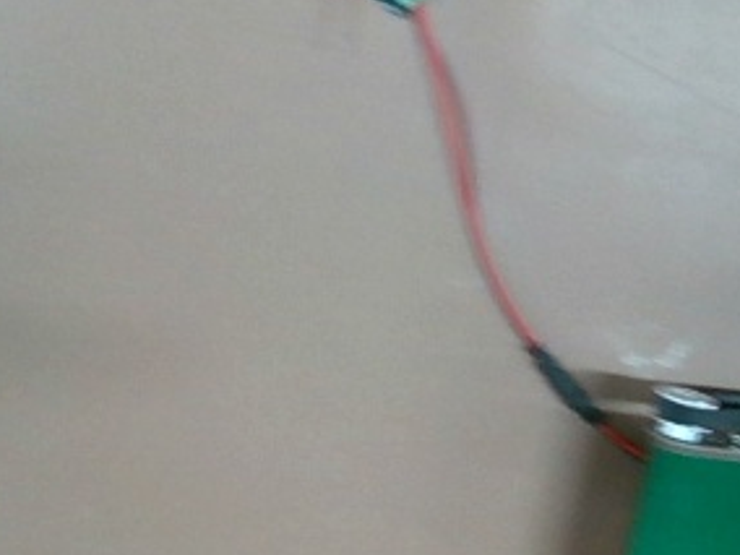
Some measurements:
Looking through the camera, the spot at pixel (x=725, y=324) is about 56.3 cm away.
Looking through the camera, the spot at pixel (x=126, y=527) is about 54.8 cm away.
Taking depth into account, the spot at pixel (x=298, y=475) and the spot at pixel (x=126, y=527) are 9.8 cm apart.
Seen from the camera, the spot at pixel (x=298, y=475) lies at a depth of 55.3 cm.
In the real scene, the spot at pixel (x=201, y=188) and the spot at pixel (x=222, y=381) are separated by 10.4 cm, point to point.
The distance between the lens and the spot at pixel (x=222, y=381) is 53.8 cm.
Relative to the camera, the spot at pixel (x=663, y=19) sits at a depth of 52.5 cm.
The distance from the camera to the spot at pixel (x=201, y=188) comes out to 51.6 cm.
